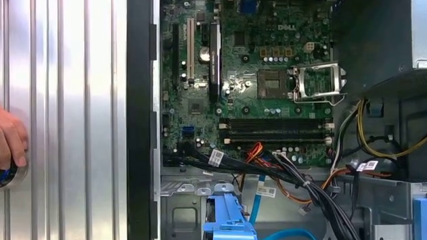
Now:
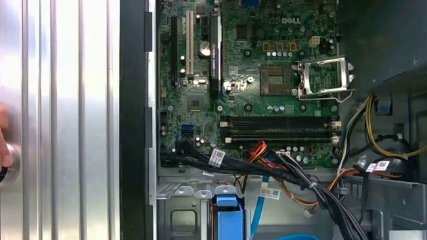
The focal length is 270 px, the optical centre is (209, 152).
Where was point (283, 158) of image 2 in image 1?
[279, 158]
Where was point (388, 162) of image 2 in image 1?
[376, 162]
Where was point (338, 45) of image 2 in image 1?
[331, 51]
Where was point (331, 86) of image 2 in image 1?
[325, 90]
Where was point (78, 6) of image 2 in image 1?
[84, 13]
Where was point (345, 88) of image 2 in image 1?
[338, 92]
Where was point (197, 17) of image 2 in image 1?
[198, 24]
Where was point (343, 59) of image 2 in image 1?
[336, 64]
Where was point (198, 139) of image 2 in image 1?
[198, 140]
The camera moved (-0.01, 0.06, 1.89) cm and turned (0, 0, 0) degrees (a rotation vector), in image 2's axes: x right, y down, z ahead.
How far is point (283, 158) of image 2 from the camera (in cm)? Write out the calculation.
In image 1: (279, 158)
Lens distortion: small
Without the rotation = (279, 158) rotated by (0, 0, 0) degrees = (279, 158)
Shift in x = 279 - 283 = -4 px, too small to triangulate
Depth ≈ 32.9 cm
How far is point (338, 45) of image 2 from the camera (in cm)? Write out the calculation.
In image 1: (331, 51)
Lens distortion: small
Without the rotation = (331, 51) rotated by (0, 0, 0) degrees = (331, 51)
Shift in x = 331 - 338 = -7 px, too small to triangulate
Depth ≈ 37.1 cm
